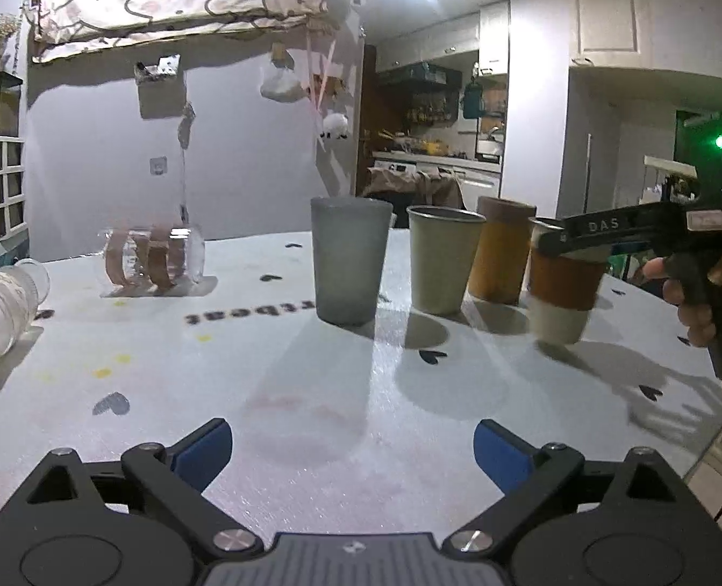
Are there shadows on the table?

Yes, the objects cast soft shadows across the tabletop.

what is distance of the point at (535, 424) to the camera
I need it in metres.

0.242

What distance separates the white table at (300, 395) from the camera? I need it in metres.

0.261

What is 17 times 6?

102

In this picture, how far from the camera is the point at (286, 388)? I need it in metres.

0.269

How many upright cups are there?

Four

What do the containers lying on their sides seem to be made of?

They seem to be made of clear plastic or glass.

